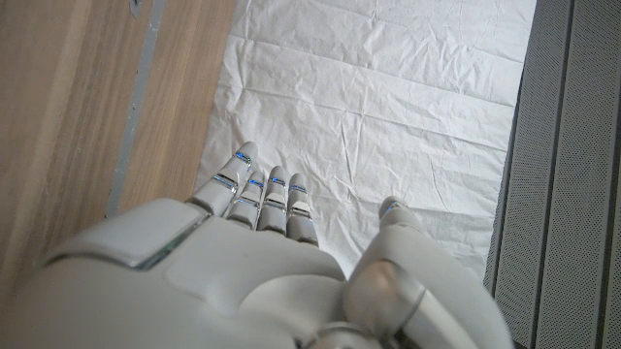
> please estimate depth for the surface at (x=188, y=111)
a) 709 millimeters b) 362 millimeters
b
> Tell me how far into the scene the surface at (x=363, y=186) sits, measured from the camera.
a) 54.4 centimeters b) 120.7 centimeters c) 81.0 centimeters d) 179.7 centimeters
a
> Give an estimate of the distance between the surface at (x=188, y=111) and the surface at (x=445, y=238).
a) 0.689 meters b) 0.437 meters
a
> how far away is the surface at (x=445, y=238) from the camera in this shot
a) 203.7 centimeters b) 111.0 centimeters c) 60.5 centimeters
c
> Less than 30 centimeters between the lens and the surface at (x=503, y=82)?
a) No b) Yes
a
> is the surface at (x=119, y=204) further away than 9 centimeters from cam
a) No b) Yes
b
